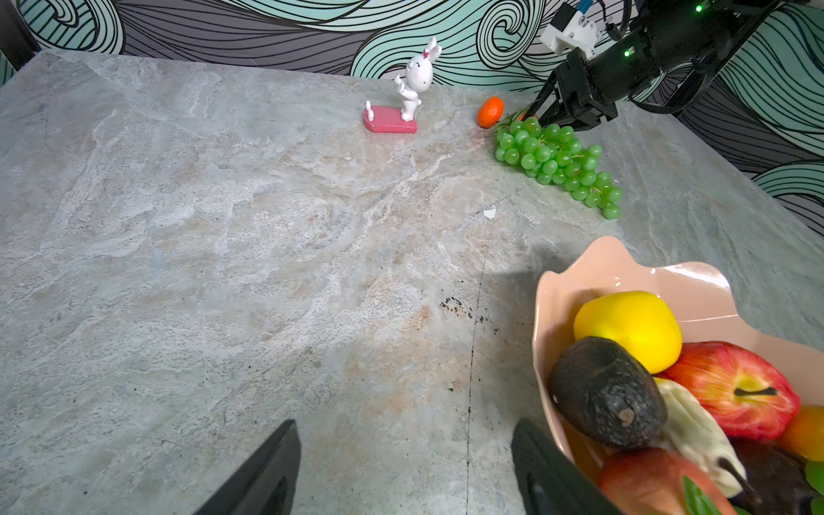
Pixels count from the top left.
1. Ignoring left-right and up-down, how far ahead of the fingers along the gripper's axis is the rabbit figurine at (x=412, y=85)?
37.8 centimeters
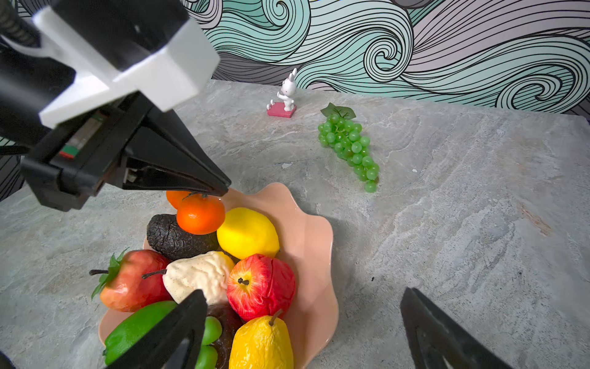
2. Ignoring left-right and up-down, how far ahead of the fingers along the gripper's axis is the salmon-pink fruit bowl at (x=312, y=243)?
14.2 centimeters
